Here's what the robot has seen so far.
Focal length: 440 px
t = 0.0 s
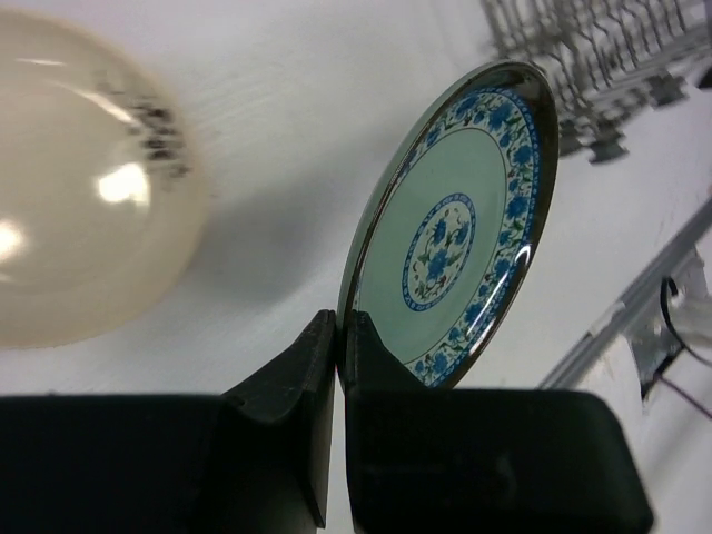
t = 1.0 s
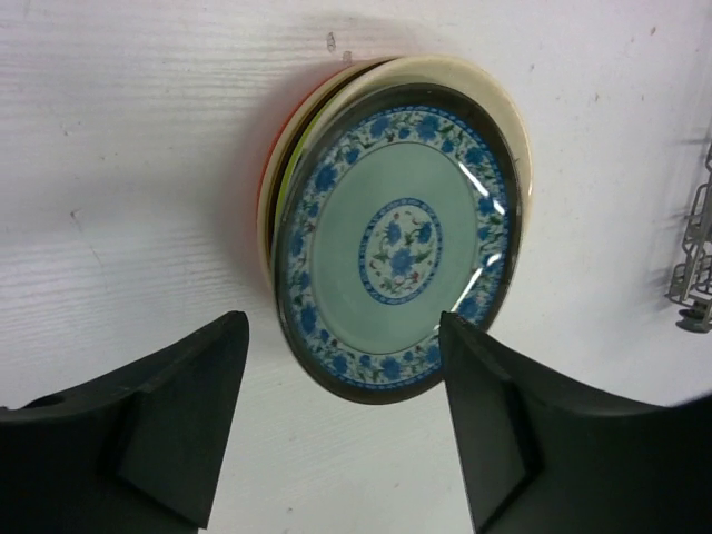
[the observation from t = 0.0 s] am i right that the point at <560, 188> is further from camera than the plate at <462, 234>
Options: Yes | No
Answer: Yes
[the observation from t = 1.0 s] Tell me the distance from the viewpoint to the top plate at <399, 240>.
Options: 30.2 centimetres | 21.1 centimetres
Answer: 21.1 centimetres
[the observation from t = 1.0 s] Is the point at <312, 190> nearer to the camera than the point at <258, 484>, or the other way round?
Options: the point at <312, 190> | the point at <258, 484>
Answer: the point at <312, 190>
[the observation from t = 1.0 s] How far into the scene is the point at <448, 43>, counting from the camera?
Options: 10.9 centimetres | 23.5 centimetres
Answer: 23.5 centimetres
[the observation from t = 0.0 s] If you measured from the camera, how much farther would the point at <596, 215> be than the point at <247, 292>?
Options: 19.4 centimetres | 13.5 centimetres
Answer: 19.4 centimetres
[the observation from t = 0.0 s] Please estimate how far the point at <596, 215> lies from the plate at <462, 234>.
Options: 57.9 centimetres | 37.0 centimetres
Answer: 37.0 centimetres
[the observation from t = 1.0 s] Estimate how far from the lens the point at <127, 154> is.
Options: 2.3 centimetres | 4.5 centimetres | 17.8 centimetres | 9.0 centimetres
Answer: 17.8 centimetres
